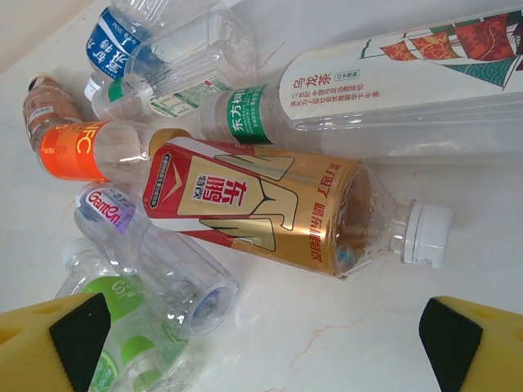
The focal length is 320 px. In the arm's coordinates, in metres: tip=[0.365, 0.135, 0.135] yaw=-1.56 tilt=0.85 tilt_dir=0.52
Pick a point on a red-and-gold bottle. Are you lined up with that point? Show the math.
Red-and-gold bottle: pixel (253, 200)
Spot straight below the gripper: (360, 293)
Error right in the picture ~ -0.037 m
Error up in the picture ~ 0.049 m
Picture right, in the arm's axes = (cos(yaw), sin(yaw)) = (cos(-1.56), sin(-1.56)) = (0.011, -1.000)
Picture up, in the arm's axes = (-sin(yaw), cos(yaw)) = (1.000, 0.011)
Move = error right * picture right + error up * picture up = -0.037 * (0.011, -1.000) + 0.049 * (1.000, 0.011) = (0.049, 0.038) m
Target = tip + move = (0.365, 0.135) + (0.049, 0.038) = (0.414, 0.173) m
Distance to move = sqrt(0.049**2 + 0.038**2) = 0.062 m
Lined up (within 0.02 m)? 0.062 >= 0.02, so no
